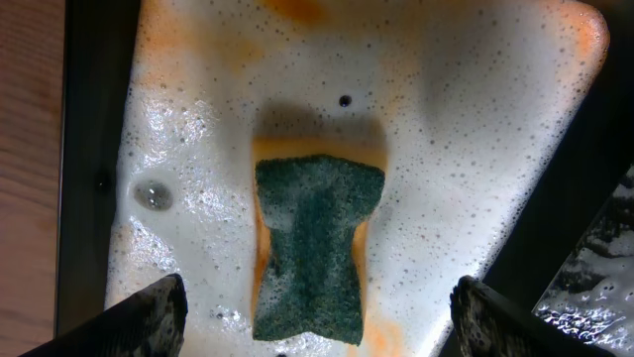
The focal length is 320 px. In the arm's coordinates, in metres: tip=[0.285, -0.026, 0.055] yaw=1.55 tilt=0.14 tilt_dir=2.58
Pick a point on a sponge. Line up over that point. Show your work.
Sponge: at (315, 247)
Where the gripper would land: (310, 231)
Gap right in the image ≈ 0.002 m
Gap up in the image ≈ -0.007 m
Image right, in the arm's axes = (cos(yaw), sin(yaw)) = (cos(1.55), sin(1.55)) = (0.021, 1.000)
Image up, in the arm's axes = (-sin(yaw), cos(yaw)) = (-1.000, 0.021)
Move = gap right × image right + gap up × image up = 0.002 × (0.021, 1.000) + (-0.007) × (-1.000, 0.021) = (0.007, 0.002) m
New position = tip + move = (0.285, -0.026) + (0.007, 0.002) = (0.292, -0.024) m
Length of the move = √(0.007² + 0.002²) = 0.007 m
Lined up to begin with (within 0.02 m)? 0.007 < 0.02, so yes
